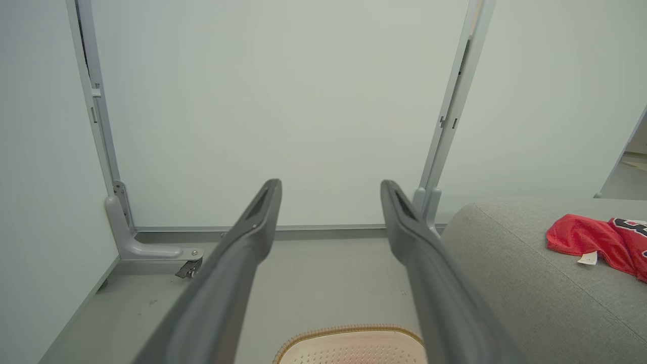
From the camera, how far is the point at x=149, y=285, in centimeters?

About 64.3 centimeters.

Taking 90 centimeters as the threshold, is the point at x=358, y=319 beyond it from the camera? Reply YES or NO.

NO.

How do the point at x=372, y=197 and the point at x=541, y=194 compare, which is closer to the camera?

The point at x=372, y=197.

